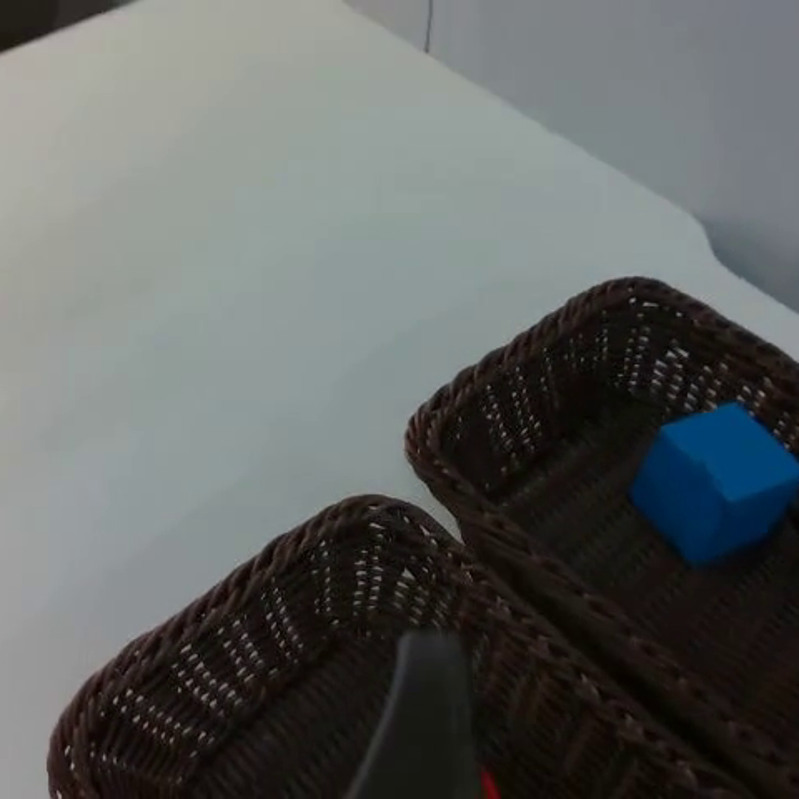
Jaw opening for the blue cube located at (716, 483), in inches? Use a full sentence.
The blue cube located at (716, 483) has a width of 3.0 in.
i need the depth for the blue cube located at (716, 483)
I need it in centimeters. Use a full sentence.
The camera is separated from the blue cube located at (716, 483) by 45.9 cm.
